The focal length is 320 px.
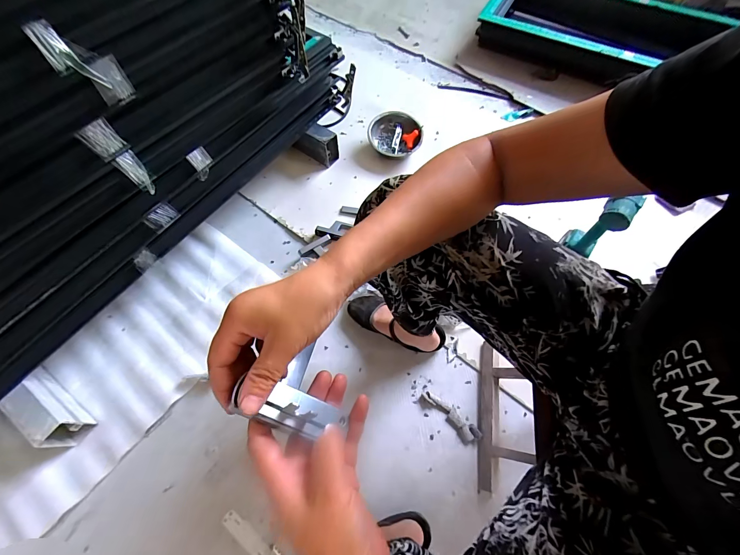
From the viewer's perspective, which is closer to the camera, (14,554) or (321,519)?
(321,519)

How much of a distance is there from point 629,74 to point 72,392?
2.054 m

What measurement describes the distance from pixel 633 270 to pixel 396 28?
1.335 m

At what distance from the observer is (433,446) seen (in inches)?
27.98

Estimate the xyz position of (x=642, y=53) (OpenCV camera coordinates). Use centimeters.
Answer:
(96.2, -78.9, 112.3)

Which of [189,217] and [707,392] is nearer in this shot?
[707,392]

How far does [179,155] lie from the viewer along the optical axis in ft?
2.264

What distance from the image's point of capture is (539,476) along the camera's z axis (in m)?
0.386

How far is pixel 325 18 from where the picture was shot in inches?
58.54

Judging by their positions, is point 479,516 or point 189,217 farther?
point 189,217

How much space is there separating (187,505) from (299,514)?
2.174 feet

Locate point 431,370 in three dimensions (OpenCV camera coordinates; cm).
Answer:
(15.1, 23.0, 78.7)

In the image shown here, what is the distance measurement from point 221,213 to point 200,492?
744mm

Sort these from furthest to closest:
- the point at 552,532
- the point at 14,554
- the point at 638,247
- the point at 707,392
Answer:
1. the point at 638,247
2. the point at 14,554
3. the point at 552,532
4. the point at 707,392

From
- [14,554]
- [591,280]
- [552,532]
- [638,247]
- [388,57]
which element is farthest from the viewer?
[388,57]

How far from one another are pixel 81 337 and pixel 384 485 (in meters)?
0.825

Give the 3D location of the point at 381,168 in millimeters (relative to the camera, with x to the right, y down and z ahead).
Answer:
(38, -370, 1084)

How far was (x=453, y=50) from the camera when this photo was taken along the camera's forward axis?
4.400 ft

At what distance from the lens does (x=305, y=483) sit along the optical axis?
0.228 metres

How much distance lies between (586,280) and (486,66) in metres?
1.236

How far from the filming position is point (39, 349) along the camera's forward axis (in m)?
0.690

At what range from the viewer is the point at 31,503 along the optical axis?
648mm

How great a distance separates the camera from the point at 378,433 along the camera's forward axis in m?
0.714
